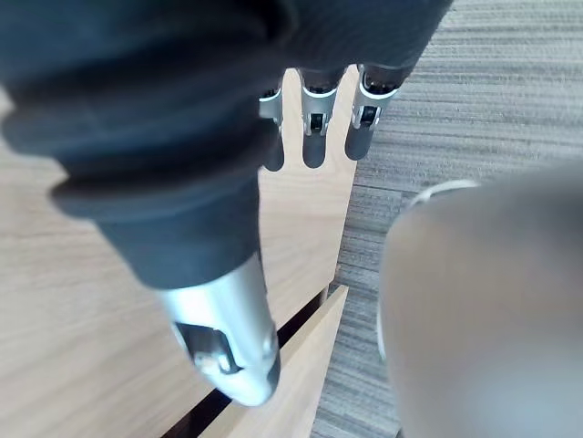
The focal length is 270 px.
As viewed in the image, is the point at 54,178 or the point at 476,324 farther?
the point at 54,178

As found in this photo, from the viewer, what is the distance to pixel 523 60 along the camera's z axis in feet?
1.578

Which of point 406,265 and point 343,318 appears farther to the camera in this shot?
point 343,318

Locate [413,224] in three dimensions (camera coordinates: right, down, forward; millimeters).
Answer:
(39, -1, 84)

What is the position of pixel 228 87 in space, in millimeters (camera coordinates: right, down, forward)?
(-10, -25, 48)

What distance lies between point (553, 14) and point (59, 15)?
736mm

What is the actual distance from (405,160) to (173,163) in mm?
606

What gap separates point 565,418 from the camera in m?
0.045

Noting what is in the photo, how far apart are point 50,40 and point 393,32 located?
66mm

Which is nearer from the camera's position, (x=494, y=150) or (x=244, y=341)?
(x=244, y=341)

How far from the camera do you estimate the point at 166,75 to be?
0.139ft

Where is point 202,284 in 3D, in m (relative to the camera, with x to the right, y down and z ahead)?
(-0.016, 0.011, 0.055)

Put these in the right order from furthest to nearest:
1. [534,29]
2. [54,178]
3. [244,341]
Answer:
1. [534,29]
2. [54,178]
3. [244,341]

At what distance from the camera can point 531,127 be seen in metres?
0.484

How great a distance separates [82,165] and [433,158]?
24.34 inches

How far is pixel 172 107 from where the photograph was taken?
0.141ft

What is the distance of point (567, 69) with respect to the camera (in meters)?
0.457

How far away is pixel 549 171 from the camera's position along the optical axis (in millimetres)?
65

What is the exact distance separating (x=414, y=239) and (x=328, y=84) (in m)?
0.083

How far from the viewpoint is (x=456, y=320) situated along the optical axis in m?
0.061

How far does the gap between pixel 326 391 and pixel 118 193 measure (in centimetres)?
76.0

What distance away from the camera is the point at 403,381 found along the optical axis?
7.4cm

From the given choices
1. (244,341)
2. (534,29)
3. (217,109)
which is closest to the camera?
(217,109)
